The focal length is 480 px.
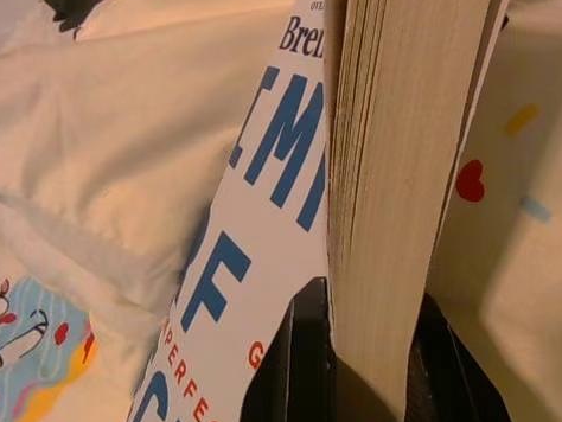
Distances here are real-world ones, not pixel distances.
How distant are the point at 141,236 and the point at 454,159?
202mm

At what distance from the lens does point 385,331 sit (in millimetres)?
78

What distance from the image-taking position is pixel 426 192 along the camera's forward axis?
0.239ft

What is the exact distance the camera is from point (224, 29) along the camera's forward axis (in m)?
0.24

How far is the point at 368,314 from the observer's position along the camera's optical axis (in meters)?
0.08

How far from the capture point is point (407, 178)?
74 mm

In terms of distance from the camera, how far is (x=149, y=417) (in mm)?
191

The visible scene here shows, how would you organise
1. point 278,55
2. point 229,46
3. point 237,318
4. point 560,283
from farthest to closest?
1. point 229,46
2. point 278,55
3. point 237,318
4. point 560,283

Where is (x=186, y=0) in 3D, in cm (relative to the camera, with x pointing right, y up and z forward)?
(-5.0, 11.3, 26.9)

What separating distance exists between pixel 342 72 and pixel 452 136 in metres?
0.02

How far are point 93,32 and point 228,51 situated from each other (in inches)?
3.68

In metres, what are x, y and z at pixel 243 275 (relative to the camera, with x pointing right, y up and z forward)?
(-0.012, -0.021, 0.158)

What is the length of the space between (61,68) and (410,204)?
249 millimetres

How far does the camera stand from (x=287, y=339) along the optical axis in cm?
7.7

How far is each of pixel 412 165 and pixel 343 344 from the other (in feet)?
0.10

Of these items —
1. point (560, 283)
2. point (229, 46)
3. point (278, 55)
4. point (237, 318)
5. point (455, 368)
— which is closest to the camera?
point (455, 368)

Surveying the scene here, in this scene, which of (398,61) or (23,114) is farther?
(23,114)

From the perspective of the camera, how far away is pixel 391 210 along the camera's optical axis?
75 mm

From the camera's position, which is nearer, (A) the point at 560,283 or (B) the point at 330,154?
(B) the point at 330,154

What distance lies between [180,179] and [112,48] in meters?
0.08

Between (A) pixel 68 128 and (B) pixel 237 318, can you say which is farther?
(A) pixel 68 128

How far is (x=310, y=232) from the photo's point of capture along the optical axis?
12.8 centimetres

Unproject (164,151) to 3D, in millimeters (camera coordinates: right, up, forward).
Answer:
(-58, 30, 248)
